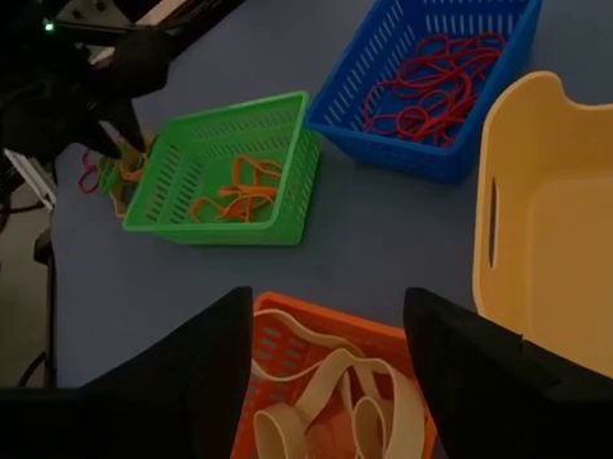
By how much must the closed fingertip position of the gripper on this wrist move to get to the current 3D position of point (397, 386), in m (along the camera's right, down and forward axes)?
(0.033, 0.051, 0.075)

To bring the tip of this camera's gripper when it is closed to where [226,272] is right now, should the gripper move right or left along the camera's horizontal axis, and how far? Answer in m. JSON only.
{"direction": "left", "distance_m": 0.073}

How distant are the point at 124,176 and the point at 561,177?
40.5 cm

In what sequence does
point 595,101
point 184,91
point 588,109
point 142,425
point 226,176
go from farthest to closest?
point 184,91
point 226,176
point 595,101
point 588,109
point 142,425

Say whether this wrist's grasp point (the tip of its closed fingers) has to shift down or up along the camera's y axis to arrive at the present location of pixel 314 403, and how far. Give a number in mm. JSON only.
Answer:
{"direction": "down", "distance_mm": 83}

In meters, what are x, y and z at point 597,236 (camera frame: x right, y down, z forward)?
(0.156, 0.004, 0.225)

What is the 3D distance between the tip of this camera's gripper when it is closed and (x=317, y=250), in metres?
0.198

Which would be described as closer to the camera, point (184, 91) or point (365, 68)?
point (365, 68)

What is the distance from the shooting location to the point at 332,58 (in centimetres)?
39.6

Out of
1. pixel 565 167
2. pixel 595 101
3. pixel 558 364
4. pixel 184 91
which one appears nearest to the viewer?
pixel 558 364

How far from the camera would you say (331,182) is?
1.083 ft

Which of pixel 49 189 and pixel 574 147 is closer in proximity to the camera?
pixel 574 147

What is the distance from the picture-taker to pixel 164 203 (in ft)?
1.194

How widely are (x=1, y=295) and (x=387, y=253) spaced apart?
244.5 centimetres

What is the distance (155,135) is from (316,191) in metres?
0.250

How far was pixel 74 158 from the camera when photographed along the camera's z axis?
55.2 centimetres

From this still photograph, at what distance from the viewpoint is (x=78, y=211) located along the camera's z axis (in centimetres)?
48.7

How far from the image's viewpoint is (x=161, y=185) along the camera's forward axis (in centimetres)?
36.5

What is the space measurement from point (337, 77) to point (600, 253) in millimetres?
198

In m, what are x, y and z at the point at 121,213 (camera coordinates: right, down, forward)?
(-0.199, -0.017, 0.439)

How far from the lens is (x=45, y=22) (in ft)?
1.001

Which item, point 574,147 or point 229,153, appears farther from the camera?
point 229,153

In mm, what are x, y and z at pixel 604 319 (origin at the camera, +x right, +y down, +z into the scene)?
(148, 45, 208)

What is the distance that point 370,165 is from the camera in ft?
1.047

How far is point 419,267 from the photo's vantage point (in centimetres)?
26.7

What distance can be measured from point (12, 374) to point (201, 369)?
2.179 metres

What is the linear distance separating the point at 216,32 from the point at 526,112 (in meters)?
0.431
